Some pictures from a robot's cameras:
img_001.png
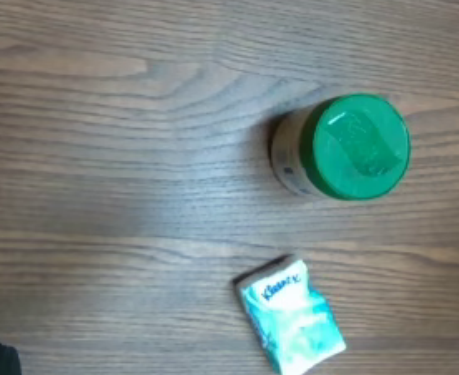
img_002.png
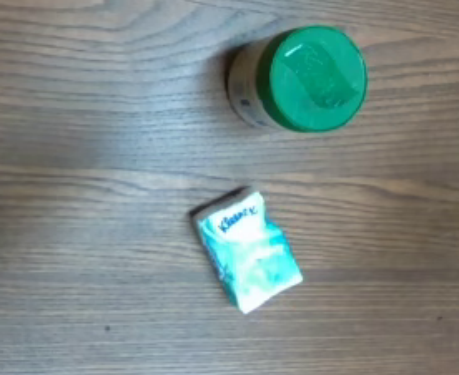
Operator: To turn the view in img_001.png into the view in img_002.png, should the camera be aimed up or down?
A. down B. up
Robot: A
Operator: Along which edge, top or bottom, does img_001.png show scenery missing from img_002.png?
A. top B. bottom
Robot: A
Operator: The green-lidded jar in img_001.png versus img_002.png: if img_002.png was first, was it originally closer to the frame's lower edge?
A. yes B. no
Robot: B
